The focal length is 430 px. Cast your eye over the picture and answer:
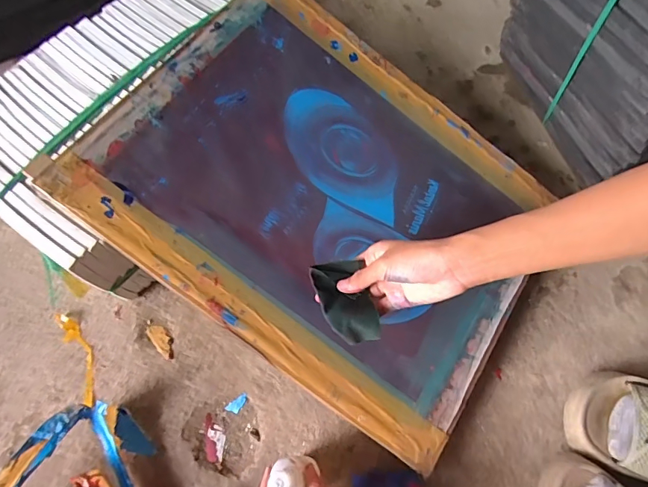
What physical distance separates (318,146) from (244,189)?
9.9 centimetres

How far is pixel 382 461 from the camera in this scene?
47.5cm

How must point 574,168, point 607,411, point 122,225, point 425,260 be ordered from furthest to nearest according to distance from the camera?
point 574,168 → point 607,411 → point 122,225 → point 425,260

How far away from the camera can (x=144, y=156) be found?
437 mm

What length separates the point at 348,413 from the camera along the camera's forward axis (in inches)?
16.89

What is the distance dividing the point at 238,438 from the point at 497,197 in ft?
1.370

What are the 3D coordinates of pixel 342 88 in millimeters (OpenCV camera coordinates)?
(22, -183, 511)

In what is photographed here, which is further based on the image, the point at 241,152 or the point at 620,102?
the point at 620,102

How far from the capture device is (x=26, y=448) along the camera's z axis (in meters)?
0.433

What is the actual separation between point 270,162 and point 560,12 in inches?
16.55

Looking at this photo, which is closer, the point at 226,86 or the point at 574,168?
the point at 226,86

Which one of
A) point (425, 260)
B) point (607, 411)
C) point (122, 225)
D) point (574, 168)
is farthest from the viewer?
point (574, 168)

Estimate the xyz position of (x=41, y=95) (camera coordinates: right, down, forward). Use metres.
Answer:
(-0.345, -0.180, 0.528)

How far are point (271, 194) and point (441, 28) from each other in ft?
1.691

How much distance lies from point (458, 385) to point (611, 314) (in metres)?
0.239

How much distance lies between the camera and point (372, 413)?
0.433m

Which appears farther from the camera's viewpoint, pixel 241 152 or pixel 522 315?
pixel 522 315

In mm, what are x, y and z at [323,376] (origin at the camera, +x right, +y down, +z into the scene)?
(0, 132, 432)

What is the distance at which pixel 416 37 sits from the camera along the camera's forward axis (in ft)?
2.455

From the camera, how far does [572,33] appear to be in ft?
1.808

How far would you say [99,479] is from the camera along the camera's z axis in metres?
0.449

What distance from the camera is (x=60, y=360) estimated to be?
53.1cm

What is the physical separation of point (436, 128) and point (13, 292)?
1.909 ft
